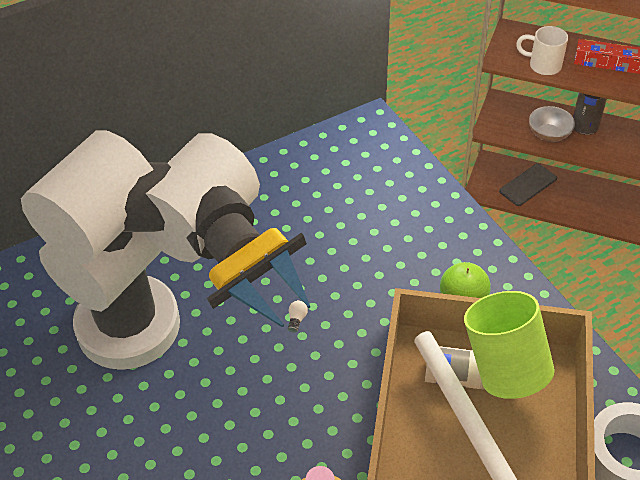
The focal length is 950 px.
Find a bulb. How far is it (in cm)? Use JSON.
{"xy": [296, 315], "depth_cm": 104.0}
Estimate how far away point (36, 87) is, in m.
1.273
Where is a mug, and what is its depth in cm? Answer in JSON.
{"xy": [512, 351], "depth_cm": 112.6}
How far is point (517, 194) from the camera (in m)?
2.445
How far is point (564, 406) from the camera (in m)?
1.245
